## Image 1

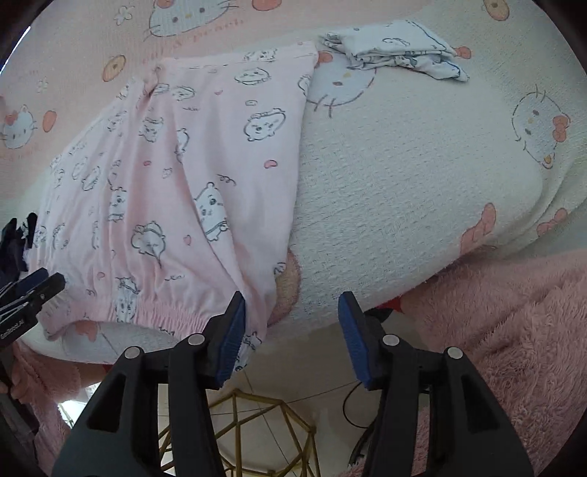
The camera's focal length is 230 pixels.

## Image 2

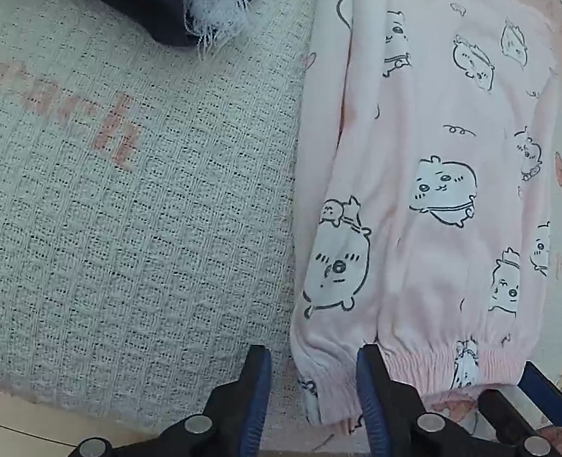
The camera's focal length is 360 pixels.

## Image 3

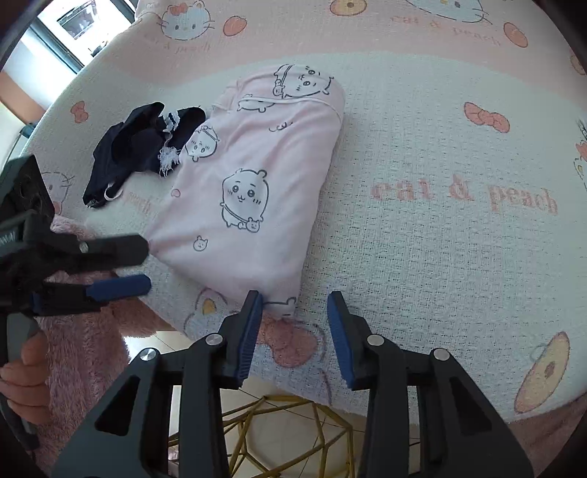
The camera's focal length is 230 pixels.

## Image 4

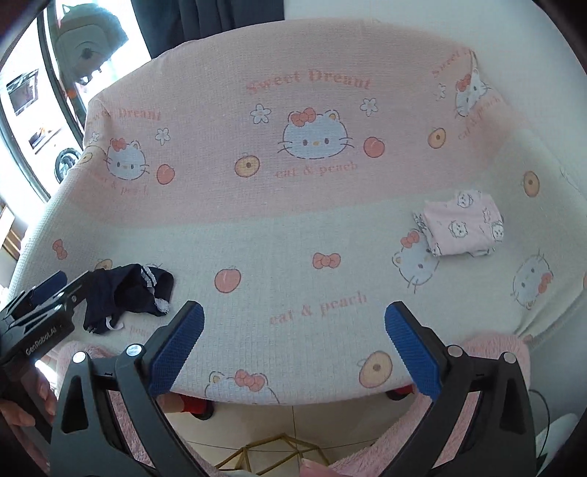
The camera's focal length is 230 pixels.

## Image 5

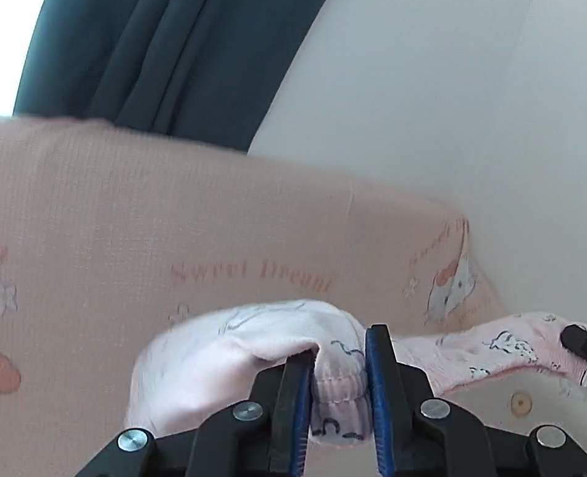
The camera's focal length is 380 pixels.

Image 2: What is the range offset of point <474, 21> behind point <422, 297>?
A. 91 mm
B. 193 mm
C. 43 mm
C
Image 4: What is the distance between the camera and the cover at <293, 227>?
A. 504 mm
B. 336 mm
A
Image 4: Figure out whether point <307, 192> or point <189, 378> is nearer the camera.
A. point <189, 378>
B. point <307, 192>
A
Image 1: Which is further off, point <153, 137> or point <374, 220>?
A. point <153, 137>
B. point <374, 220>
A
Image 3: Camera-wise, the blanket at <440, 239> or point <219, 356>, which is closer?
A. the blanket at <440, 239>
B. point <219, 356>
B
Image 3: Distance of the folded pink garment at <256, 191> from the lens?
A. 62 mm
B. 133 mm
B
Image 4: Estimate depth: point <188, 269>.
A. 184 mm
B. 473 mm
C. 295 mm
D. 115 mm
B
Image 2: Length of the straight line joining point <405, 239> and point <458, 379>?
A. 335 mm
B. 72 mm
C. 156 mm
B
